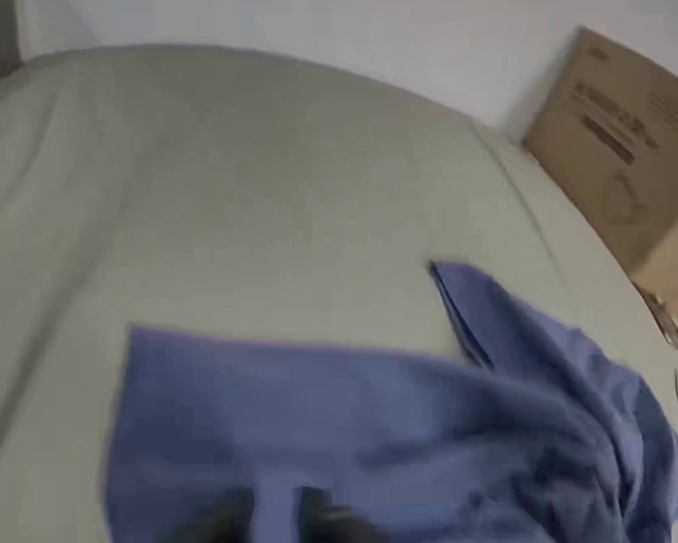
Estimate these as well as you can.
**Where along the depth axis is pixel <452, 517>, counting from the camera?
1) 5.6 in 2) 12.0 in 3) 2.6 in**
1

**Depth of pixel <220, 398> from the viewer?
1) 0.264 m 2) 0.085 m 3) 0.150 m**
3

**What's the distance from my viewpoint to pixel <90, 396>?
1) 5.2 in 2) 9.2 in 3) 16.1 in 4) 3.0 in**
1

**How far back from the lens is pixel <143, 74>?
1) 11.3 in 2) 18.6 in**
2

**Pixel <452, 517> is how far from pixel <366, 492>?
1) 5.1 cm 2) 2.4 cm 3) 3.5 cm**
1

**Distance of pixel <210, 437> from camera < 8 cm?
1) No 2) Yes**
1

